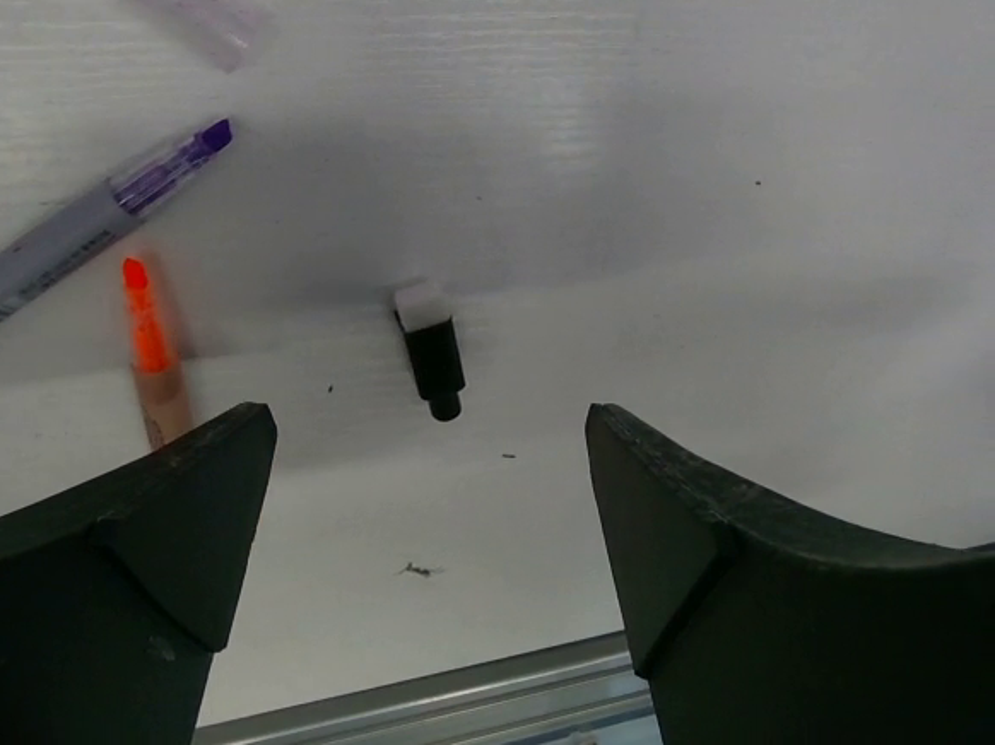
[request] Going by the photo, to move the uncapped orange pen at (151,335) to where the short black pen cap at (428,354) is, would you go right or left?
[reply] Right.
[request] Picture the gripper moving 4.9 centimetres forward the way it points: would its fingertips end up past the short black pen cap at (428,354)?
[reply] Yep.
